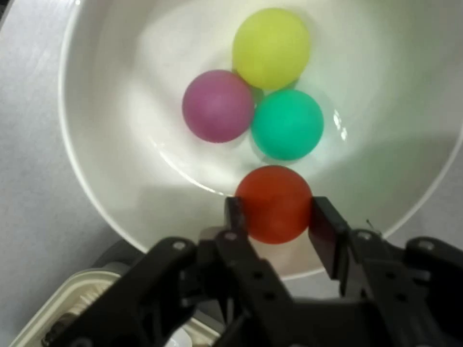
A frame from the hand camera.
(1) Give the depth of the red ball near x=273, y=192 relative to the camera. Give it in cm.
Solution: It's 16.4 cm away.
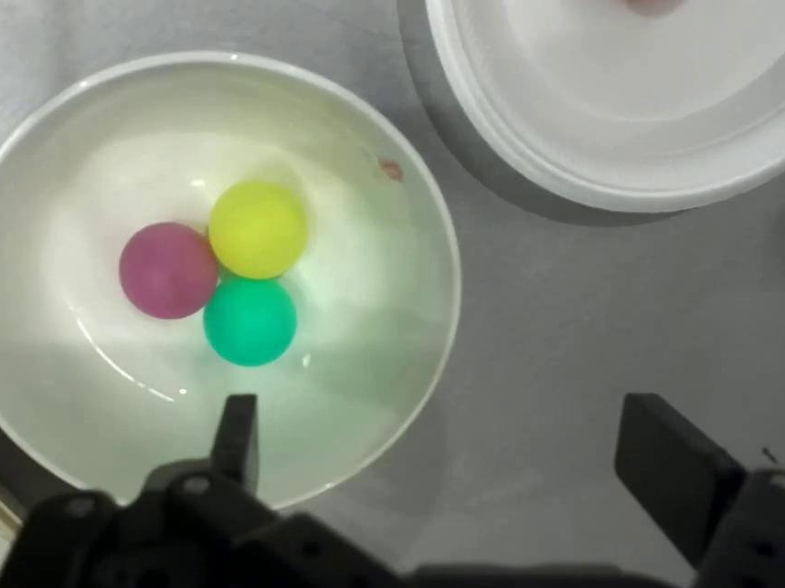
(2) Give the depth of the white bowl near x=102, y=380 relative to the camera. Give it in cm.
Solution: It's 30.4 cm away.
